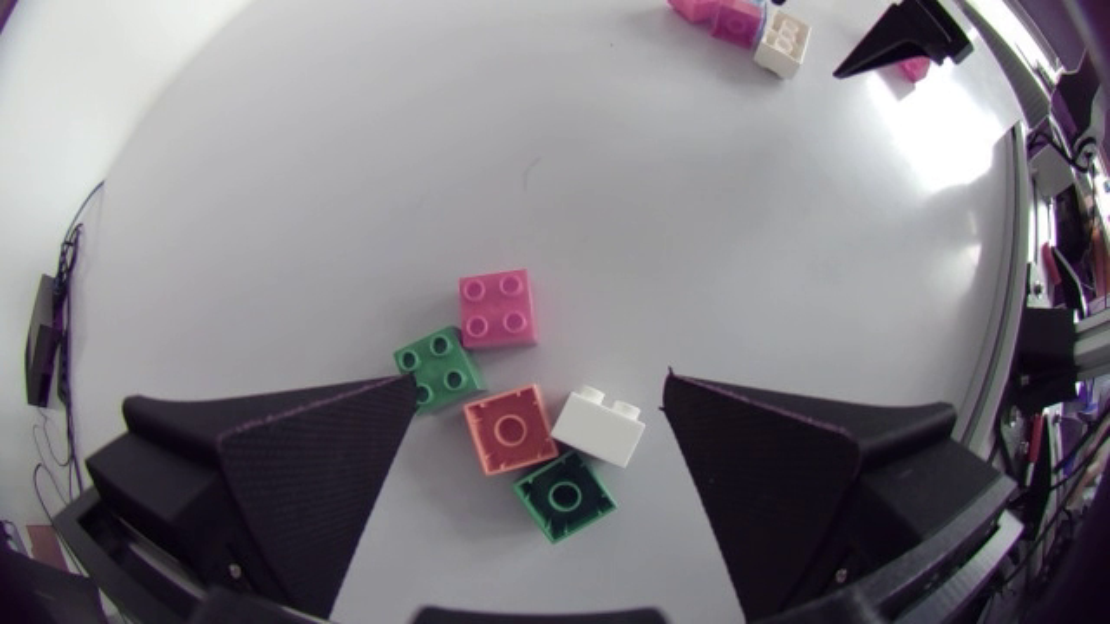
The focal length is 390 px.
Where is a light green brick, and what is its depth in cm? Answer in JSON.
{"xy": [439, 368], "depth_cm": 16.2}
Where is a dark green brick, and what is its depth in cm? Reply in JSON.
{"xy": [562, 496], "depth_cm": 14.4}
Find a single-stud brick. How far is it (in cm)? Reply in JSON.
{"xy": [509, 430], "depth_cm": 15.4}
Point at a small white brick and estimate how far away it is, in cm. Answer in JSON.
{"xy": [600, 425], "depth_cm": 13.9}
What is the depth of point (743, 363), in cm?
16.8
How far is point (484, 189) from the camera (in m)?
0.207
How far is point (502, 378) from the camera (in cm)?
17.9
